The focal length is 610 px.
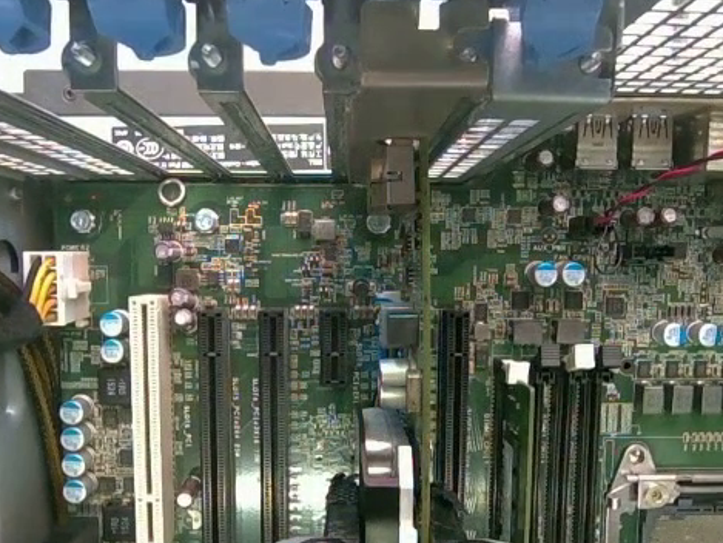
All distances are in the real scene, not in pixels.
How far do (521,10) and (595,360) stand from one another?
136mm

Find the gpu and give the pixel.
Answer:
[387,508]

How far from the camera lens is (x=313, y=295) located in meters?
0.21

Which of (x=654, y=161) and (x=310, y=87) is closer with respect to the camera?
(x=310, y=87)

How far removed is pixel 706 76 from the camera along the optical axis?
15.8cm

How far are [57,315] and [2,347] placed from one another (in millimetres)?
30

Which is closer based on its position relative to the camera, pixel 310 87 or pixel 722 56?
pixel 310 87

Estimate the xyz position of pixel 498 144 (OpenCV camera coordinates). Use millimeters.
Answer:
(31, -29, 140)

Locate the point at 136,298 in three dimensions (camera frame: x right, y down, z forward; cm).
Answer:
(-7.3, 0.9, 19.5)

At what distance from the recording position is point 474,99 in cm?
10.6

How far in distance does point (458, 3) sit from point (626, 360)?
157 millimetres

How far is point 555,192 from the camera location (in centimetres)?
21.0

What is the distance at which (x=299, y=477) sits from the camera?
0.21 m

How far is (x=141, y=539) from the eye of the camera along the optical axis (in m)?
0.20

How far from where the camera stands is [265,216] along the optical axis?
0.683 ft

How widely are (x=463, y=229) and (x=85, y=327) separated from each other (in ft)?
0.44

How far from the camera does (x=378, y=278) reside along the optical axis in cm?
21.0

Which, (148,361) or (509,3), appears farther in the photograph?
(148,361)
